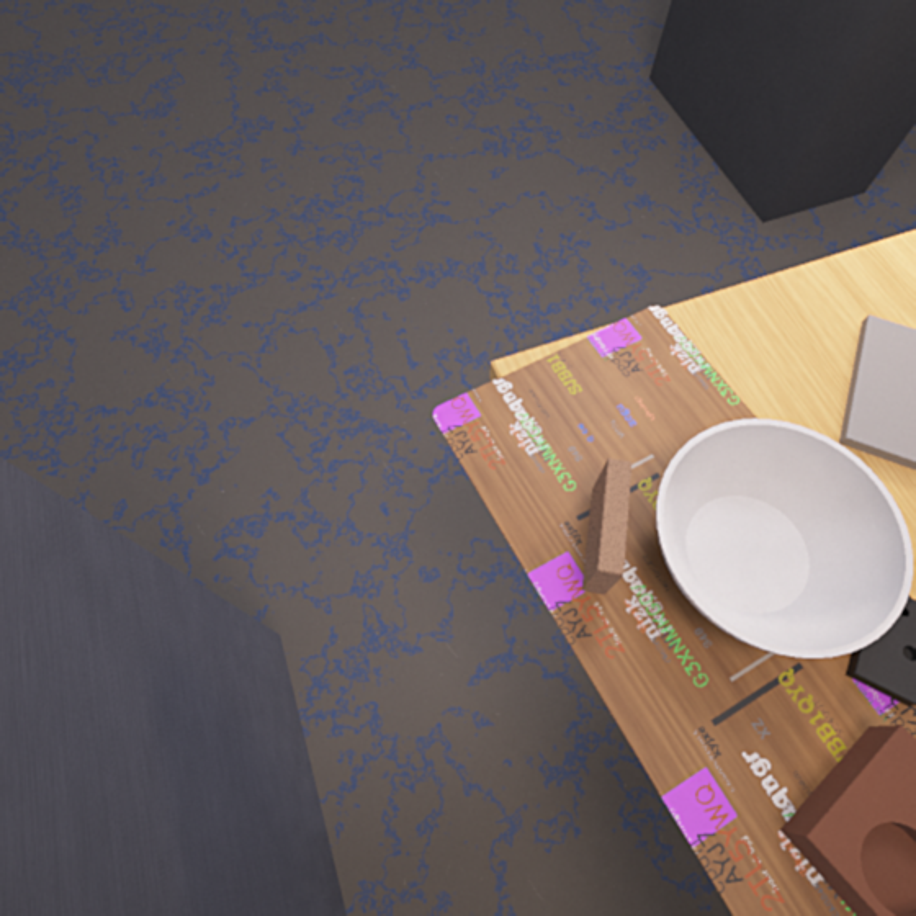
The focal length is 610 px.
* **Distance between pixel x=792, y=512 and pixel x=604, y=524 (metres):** 0.155
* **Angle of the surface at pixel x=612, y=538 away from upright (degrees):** 90
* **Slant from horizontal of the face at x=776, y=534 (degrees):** 0
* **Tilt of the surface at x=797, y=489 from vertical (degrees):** 38
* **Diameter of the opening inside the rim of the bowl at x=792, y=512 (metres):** 0.146
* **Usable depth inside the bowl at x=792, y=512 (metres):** 0.051
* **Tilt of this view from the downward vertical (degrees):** 25
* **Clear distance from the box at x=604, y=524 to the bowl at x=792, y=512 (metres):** 0.018
